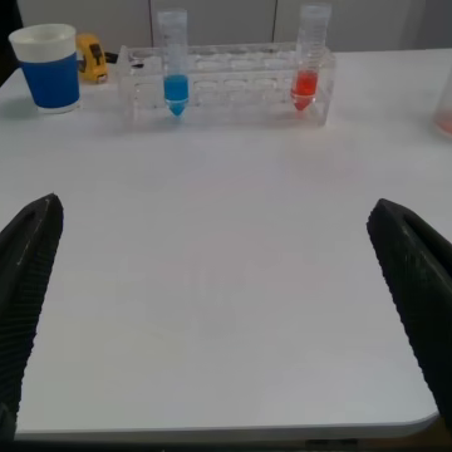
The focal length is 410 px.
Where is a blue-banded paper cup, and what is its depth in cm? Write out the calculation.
Pixel: (43, 43)
Edge pixels: (41, 25), (47, 112)
Size in pixels = √((47 − 41)² + (112 − 25)²) = 87 px
True size ≈ 10.6 cm
Distance = focal length × true size / size in pixels = 410 × 10.6 / 87 = 50.0 cm
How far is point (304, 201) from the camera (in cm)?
35.8
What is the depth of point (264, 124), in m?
0.466
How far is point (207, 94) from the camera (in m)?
0.453
